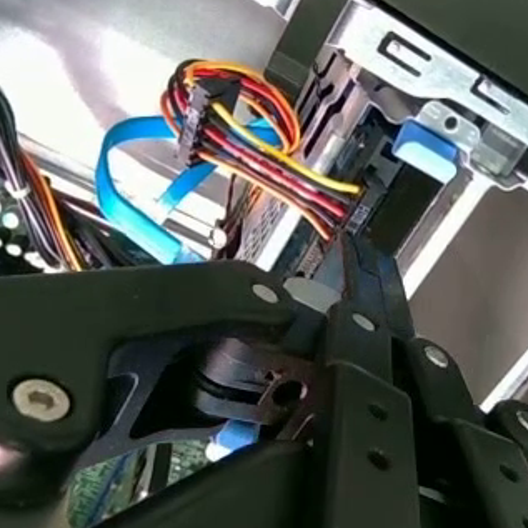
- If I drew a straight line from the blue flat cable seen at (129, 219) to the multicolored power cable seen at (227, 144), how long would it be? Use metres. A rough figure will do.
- Just about 0.03 m.
